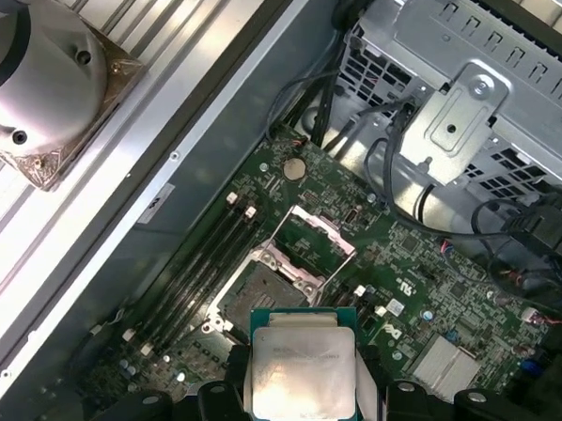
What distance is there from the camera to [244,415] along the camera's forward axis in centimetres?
9.6

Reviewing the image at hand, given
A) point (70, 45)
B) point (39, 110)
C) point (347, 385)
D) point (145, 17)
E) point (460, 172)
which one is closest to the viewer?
point (347, 385)

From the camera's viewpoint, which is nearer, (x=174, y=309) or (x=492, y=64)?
(x=492, y=64)

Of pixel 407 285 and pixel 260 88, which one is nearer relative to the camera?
pixel 260 88

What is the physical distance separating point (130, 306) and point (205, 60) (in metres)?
0.248

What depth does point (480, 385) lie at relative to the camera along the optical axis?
0.319 m

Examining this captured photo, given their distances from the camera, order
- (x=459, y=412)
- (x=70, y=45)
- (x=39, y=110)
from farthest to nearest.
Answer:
(x=70, y=45), (x=39, y=110), (x=459, y=412)

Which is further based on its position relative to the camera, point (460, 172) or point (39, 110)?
point (39, 110)

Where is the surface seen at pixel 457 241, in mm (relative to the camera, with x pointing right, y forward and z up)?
(161, 339, -28)

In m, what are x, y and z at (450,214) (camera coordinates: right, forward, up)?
(0.158, 0.346, -0.004)

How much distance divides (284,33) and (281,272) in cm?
19.4

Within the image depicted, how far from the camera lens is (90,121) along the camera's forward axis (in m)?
0.361

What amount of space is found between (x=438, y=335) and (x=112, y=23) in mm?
435

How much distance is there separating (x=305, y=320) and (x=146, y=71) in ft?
1.053

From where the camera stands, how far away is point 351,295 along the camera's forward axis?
12.73 inches

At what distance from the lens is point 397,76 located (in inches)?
11.05

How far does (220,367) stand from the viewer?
319 millimetres

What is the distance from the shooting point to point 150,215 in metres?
0.234

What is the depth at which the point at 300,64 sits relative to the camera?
302 mm

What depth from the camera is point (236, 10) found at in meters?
0.380

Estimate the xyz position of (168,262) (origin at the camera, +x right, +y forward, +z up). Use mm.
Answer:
(-102, 338, -47)

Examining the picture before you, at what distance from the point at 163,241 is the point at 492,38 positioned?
11.15 inches

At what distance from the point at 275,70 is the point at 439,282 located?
225 mm
